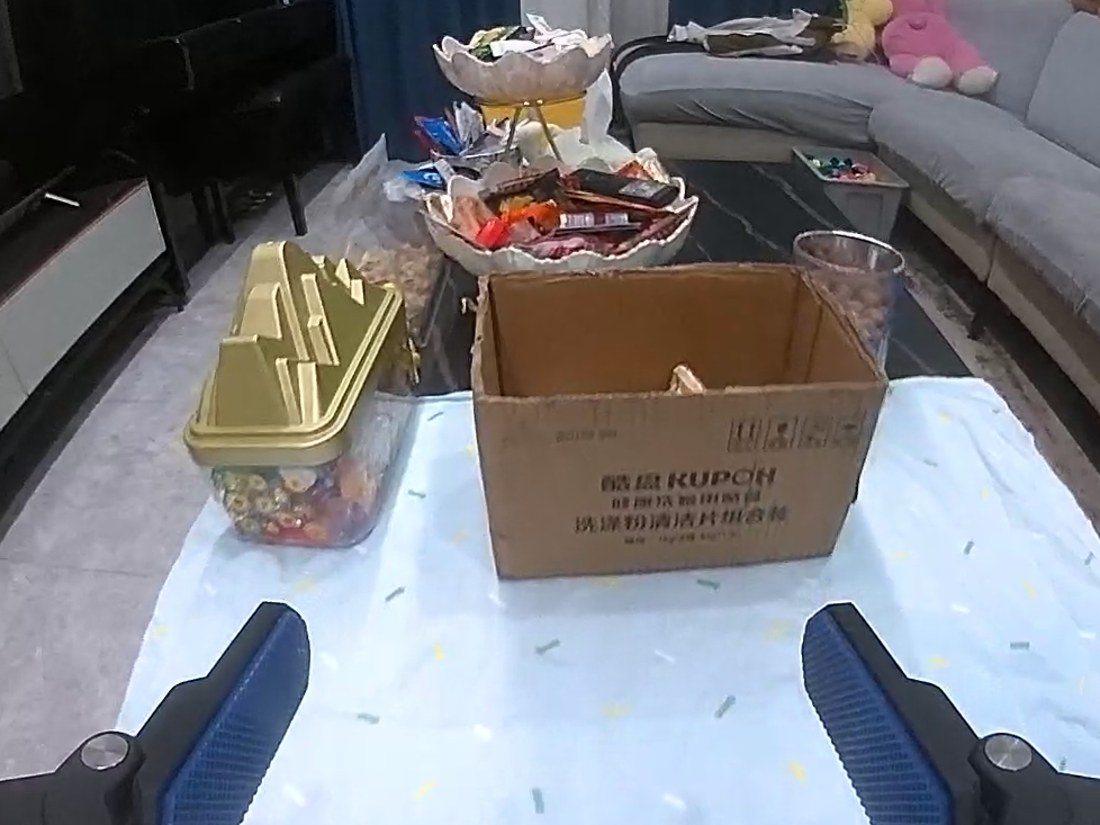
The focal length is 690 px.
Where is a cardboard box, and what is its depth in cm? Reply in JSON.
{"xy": [604, 473], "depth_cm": 38.9}
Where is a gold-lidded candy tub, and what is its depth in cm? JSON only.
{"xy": [304, 417], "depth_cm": 42.5}
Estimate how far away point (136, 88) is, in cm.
137.4
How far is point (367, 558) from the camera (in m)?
0.47
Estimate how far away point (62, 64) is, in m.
1.28
